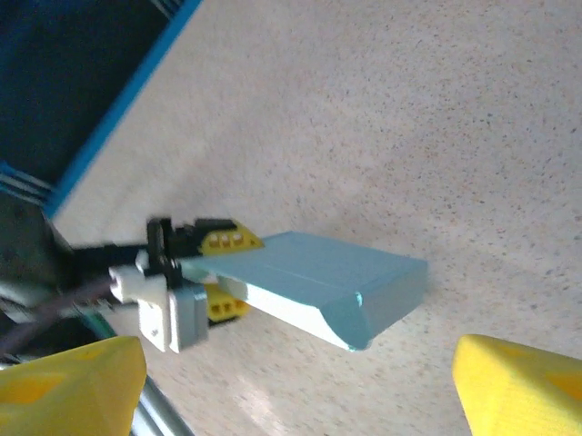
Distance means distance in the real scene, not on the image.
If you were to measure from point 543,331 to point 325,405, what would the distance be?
0.645ft

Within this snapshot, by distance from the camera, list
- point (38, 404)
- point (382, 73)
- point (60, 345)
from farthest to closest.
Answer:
1. point (60, 345)
2. point (382, 73)
3. point (38, 404)

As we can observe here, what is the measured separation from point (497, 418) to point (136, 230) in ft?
1.80

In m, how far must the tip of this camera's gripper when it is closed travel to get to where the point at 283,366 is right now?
0.29

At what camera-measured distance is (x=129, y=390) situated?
0.09m

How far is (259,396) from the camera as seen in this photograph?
1.198 feet

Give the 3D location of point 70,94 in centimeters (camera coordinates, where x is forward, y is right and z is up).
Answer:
(67.4, -42.5, 24.3)

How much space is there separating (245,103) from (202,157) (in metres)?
0.10

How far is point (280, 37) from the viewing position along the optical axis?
21.74 inches

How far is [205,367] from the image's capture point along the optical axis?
0.41 m

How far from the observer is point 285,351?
0.37 m

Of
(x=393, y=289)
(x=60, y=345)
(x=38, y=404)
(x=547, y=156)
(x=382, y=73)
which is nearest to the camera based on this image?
(x=38, y=404)

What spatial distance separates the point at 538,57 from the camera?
1.174ft

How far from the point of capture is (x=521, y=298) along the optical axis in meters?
0.29

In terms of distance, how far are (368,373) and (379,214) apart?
15.7 centimetres

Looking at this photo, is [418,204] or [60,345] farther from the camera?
[60,345]

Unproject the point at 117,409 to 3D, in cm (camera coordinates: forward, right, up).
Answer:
(8.2, -4.1, -4.4)

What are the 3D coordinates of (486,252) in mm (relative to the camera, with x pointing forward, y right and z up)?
(318, 174, -28)

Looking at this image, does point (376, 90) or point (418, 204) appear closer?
point (418, 204)

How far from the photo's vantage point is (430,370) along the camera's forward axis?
11.99 inches

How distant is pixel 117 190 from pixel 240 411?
42.2cm

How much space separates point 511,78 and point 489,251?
187 millimetres

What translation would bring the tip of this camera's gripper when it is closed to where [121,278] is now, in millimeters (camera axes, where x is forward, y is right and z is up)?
(117, -103, 1)

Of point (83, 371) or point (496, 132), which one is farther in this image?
point (496, 132)

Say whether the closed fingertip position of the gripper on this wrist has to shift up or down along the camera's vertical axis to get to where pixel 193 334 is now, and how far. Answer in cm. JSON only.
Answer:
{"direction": "down", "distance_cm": 4.0}

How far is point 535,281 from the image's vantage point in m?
0.29

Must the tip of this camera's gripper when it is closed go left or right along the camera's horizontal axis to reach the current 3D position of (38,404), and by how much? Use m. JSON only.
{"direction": "left", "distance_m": 0.045}
